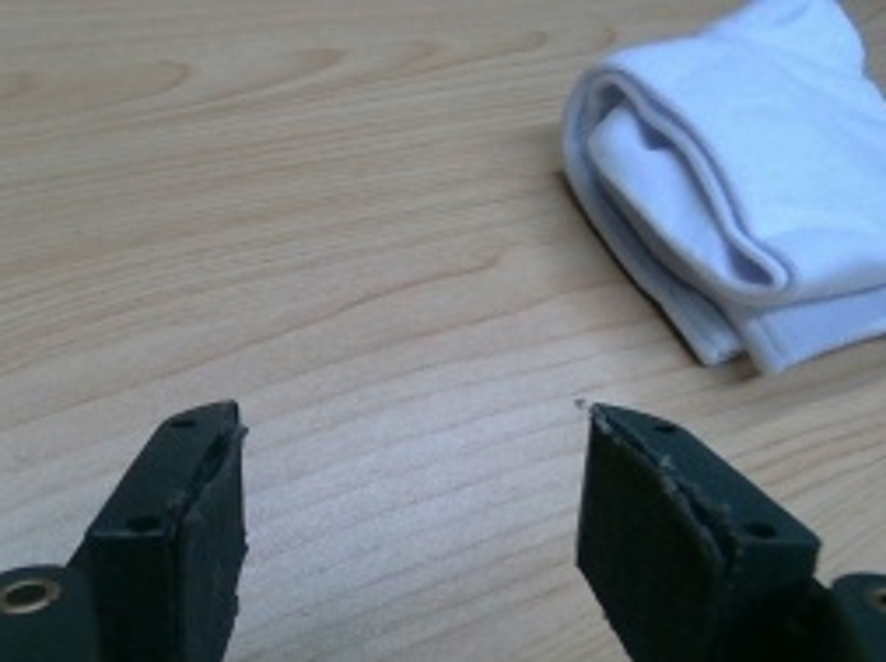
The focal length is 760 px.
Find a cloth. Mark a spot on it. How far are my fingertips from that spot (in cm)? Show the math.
Where the fingertips would meet: pixel (405, 471), depth: about 11.4 cm
Cloth: pixel (779, 218), depth: about 16.9 cm
Forward = object depth - fingertip depth = 16.9 - 11.4 = 5.5 cm
Right of the fingertips: about 8.8 cm
Down from the fingertips: about -5.3 cm
Distance = sqrt(forward^2 + right^2 + down^2) = sqrt(5.5^2 + 8.8^2 + (-5.3)^2) = 11.7 cm
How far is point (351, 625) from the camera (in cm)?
13.1
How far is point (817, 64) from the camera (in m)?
0.21
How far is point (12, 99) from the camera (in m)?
0.19
